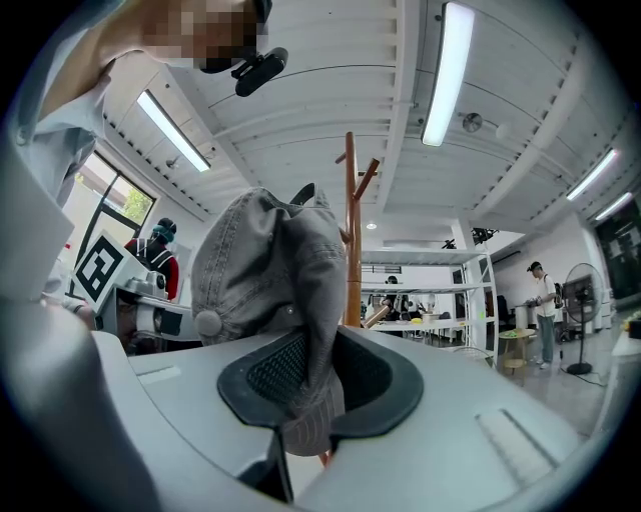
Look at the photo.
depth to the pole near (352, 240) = 29 centimeters.
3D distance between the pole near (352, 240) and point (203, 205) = 406 centimeters.
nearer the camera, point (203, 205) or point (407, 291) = Point (407, 291).
